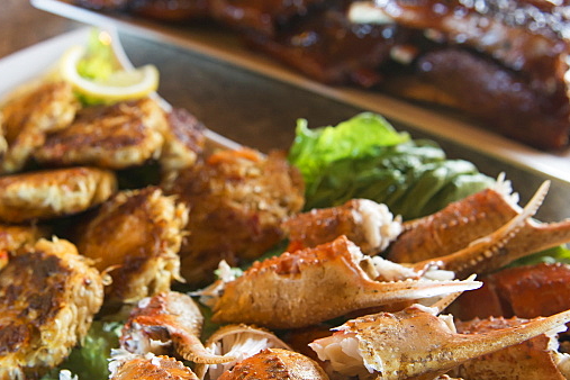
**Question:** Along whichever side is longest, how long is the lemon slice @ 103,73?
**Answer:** 5.0 cm or so.

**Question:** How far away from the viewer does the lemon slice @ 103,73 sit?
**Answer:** Estimated at 57.7 cm.

